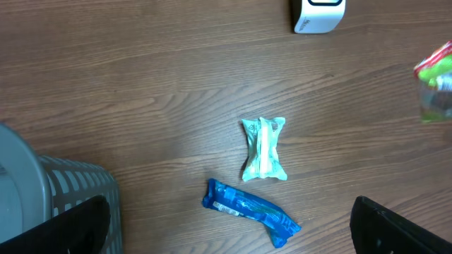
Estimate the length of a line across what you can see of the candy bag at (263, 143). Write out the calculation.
Actual span ≈ 10.6 cm
Edges: (263, 118), (264, 177)
Apparent span = √((264 − 263)² + (177 − 118)²) = 59 px
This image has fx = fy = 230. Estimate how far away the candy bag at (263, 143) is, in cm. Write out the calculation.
Depth = focal length × actual span ÷ apparent span = 230 × 10.6 ÷ 59 = 41.3 cm
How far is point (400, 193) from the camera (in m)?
0.473
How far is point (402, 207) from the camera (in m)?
0.470
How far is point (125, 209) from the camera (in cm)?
41.5
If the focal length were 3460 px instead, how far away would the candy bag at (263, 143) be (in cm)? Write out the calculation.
Depth = focal length × actual span ÷ apparent span = 3460 × 10.6 ÷ 59 = 621.6 cm
